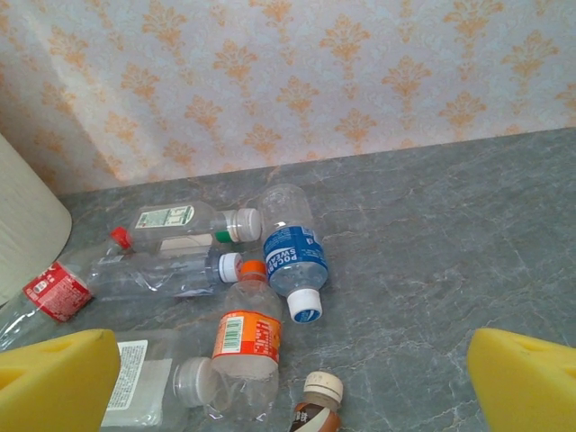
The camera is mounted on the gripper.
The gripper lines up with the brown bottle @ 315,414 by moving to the right.
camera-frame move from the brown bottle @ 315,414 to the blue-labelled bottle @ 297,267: 0.013 meters to the left, 0.101 meters up and 0.073 meters forward
